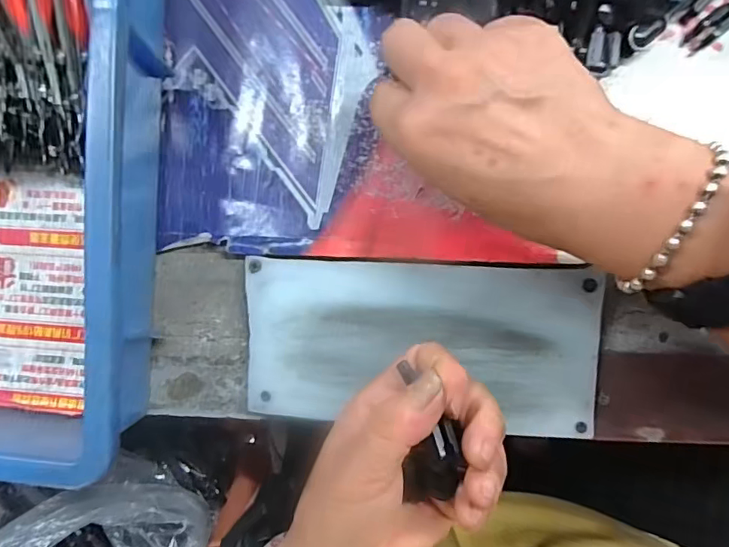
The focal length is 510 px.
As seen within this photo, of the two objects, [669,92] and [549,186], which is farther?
[669,92]

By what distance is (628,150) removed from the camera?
7.85 inches

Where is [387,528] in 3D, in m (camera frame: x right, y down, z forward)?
(0.010, 0.114, 0.217)

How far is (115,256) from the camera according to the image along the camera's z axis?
0.777 ft

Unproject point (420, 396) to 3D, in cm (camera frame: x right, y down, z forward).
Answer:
(2.2, 5.0, 20.0)

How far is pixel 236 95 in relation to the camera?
31.2cm

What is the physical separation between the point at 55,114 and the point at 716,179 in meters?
0.30

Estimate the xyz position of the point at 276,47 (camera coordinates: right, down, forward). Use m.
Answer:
(-0.053, -0.130, 0.315)

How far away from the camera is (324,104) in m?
0.31

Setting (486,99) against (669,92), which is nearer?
(486,99)

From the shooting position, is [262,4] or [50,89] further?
[262,4]

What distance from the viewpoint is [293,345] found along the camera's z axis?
0.967 feet

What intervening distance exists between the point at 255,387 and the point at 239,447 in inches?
8.81

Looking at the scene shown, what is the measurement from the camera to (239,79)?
0.31 meters

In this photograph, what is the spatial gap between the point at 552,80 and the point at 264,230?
0.17 m

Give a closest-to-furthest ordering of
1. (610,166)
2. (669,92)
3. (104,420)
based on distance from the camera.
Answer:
(610,166)
(104,420)
(669,92)

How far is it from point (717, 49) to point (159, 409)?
1.231ft

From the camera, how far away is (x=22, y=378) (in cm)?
30.4

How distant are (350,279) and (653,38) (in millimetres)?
204

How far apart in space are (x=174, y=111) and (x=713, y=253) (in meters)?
0.28

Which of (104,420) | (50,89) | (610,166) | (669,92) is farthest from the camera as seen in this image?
(669,92)

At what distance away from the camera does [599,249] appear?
0.21 meters

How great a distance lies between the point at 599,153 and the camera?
201 mm
